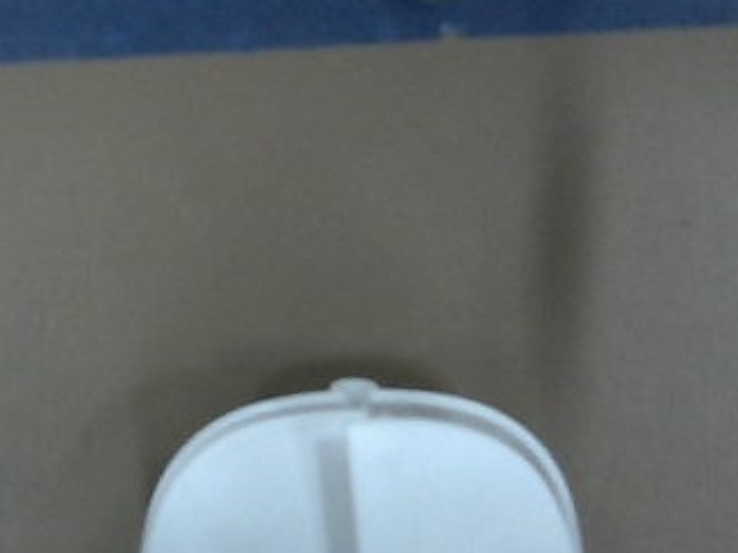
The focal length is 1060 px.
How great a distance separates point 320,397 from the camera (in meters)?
0.131

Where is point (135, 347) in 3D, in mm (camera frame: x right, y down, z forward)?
(-31, 9, 137)

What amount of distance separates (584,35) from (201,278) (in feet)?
0.183

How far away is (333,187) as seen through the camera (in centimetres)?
13.4

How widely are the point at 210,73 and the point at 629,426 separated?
7.2cm

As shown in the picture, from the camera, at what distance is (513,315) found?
140 millimetres

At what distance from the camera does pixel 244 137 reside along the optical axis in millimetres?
131

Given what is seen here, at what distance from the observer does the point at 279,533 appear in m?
0.124

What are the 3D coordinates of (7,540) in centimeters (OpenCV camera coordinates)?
(-5.0, 3.7, 14.2)

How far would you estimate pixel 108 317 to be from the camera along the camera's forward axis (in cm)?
13.6

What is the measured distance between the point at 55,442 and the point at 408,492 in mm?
49

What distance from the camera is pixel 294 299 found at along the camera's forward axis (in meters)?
0.137

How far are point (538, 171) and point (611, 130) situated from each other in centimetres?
1.0

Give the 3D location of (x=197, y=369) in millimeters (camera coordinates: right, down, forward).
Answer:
(-23, 12, 138)

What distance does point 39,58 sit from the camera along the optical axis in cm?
12.7

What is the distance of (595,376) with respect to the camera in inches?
5.65

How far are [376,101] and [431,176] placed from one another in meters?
0.012

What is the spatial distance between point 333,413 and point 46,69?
0.178 feet
